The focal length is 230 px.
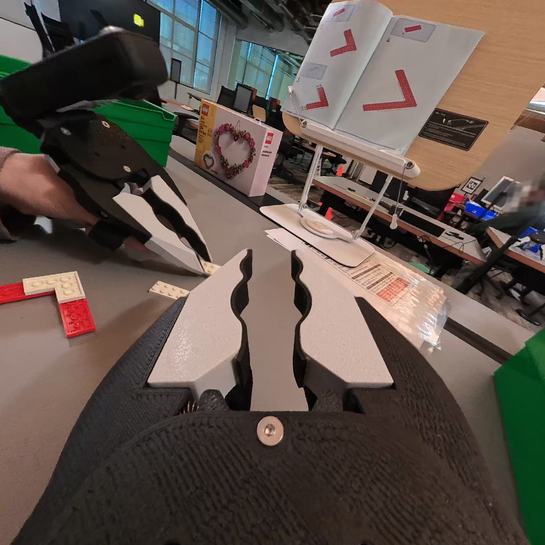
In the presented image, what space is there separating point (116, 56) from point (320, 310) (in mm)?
185

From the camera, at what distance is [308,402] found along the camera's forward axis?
177mm

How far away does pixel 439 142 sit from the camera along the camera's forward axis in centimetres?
32.8

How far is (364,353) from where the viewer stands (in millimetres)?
72

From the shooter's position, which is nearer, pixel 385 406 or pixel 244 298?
pixel 385 406

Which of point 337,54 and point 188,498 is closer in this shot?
point 188,498

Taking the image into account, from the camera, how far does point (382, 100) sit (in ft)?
1.16

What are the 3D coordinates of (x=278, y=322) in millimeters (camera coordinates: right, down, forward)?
(6, 51, 235)

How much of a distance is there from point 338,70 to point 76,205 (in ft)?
1.39

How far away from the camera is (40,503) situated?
0.04 meters

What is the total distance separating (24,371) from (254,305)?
17.0cm

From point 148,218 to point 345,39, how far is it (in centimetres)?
42.4

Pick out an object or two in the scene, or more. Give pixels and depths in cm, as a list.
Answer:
- open instruction booklet [368, 76]: 36.0 cm
- grey counter [265, 224]: 42.4 cm

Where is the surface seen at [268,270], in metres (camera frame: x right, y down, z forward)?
(-0.005, -0.003, 0.307)

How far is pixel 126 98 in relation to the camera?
0.16 m

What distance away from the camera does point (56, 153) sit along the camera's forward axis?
0.17m

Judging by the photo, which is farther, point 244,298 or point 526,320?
point 526,320

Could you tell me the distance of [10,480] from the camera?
0.340 feet
